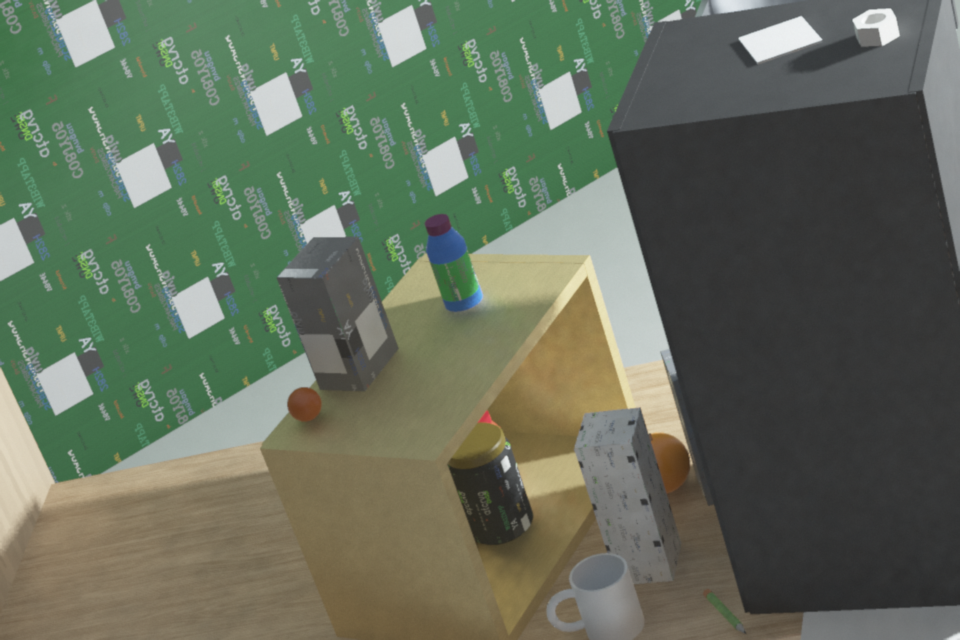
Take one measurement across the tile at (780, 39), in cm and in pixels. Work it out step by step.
Real span ≈ 6.9 cm
Edges: (748, 51), (812, 29)
Apparent span = √((812 − 748)² + (51 − 29)²) = 68 px
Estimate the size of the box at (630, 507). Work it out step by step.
Real span ≈ 21.5 cm
Edges: (602, 411), (653, 582)
Apparent span = √((653 − 602)² + (582 − 411)²) = 178 px
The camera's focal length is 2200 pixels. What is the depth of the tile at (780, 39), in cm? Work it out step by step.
Distance from the camera = focal length × real span / apparent span = 2200 × 6.9 / 68 = 223.2 cm
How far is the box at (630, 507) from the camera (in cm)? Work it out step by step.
Distance from the camera = focal length × real span / apparent span = 2200 × 21.5 / 178 = 265.7 cm
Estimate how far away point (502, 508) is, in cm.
265.3
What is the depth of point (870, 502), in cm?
233.3
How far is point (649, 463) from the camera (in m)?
2.519
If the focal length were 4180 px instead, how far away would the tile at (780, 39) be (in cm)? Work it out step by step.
Distance from the camera = focal length × real span / apparent span = 4180 × 6.9 / 68 = 424.1 cm
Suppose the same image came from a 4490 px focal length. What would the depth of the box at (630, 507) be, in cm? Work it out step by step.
Distance from the camera = focal length × real span / apparent span = 4490 × 21.5 / 178 = 542.3 cm
